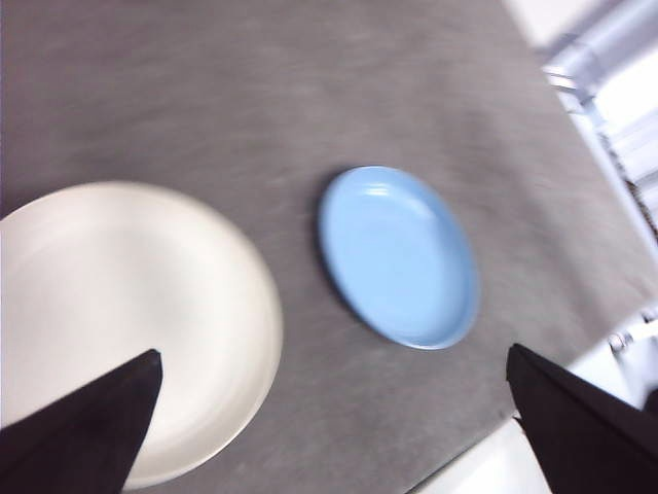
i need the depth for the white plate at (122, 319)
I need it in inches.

12.8 in

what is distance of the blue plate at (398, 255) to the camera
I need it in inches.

19.7 in

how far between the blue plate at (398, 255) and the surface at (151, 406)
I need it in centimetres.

40.1 cm

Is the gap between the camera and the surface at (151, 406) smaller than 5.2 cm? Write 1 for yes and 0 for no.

0

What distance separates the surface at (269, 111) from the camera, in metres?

0.481 m

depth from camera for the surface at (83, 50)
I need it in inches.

15.4 in

